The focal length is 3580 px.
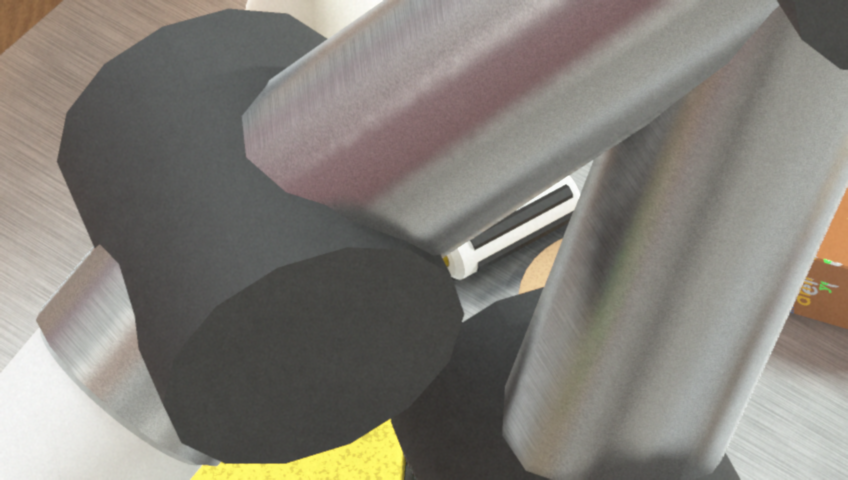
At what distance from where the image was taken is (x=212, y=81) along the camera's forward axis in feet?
3.980

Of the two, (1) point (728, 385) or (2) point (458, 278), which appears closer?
(1) point (728, 385)

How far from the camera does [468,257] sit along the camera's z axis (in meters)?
1.600

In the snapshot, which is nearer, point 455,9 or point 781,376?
point 455,9

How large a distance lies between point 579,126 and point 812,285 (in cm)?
45.9

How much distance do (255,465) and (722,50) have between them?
43.7 centimetres

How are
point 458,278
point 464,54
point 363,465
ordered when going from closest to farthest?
point 464,54, point 363,465, point 458,278

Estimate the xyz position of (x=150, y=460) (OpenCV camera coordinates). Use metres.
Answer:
(-0.093, 0.075, 1.220)

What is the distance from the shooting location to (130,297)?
120.6cm

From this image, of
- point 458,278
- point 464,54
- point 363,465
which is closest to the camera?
point 464,54

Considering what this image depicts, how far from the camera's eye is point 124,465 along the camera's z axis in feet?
3.994

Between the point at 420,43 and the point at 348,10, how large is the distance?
360mm

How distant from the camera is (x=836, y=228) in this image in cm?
158.2

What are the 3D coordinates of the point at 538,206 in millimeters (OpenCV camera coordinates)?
(52, -15, 1613)

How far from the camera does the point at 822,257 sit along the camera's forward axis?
1571 mm

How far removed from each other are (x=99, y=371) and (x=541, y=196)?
1.459ft

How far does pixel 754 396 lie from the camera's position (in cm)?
157.4

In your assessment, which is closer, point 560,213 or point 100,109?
point 100,109

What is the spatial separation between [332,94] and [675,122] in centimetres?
11.3

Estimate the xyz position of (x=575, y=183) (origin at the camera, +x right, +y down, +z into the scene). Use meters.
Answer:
(0.070, -0.026, 1.655)

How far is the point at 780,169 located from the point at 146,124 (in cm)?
21.7

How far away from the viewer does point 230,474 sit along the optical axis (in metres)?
1.499

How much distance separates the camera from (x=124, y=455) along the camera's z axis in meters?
1.216
